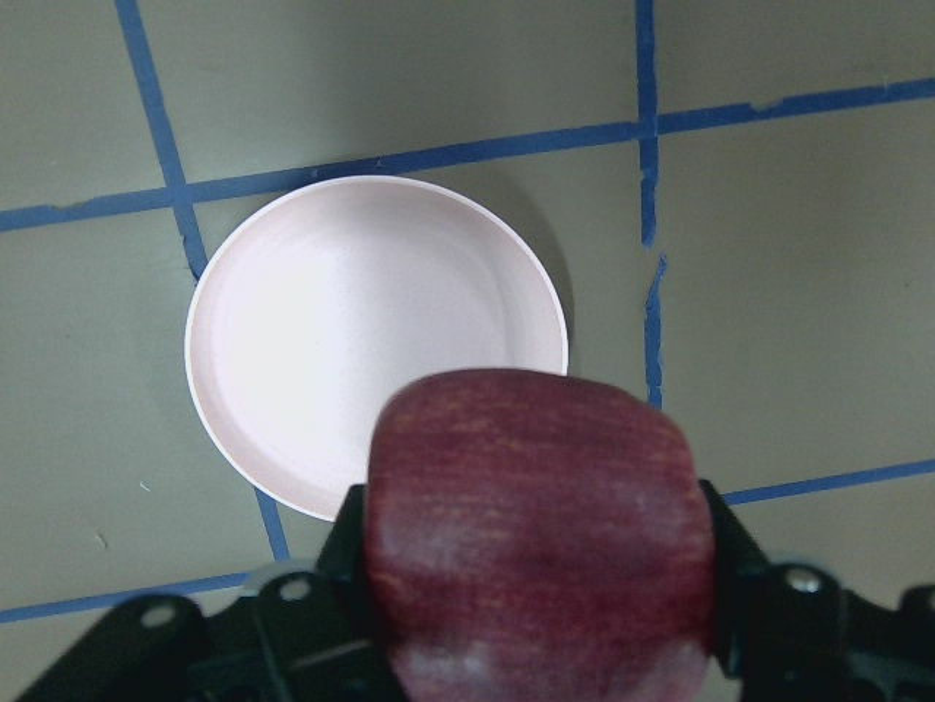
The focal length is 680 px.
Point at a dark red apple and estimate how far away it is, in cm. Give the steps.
Location: (541, 541)
Opposite edges: (365, 536), (712, 536)
Size in the image = 712 - 365 = 347 px
True size ≈ 6.4 cm
Depth = focal length · true size / size in the image = 680 · 6.4 / 347 = 12.5 cm
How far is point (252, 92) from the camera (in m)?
0.328
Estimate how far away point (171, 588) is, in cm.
43.1
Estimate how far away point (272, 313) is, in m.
0.362
